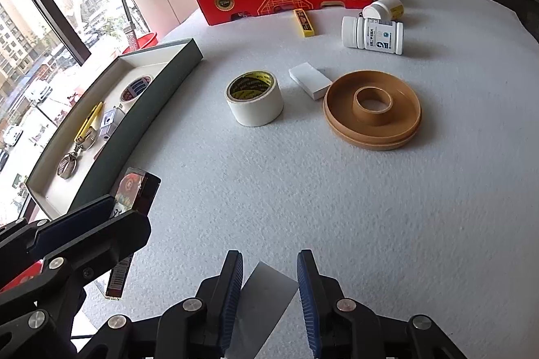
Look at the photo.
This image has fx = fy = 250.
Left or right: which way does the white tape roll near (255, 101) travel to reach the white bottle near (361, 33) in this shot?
right
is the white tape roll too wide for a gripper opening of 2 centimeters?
yes
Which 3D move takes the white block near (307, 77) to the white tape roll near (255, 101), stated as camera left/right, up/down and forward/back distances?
4.7 centimeters to the left, 3.7 centimeters down, 2.7 centimeters back
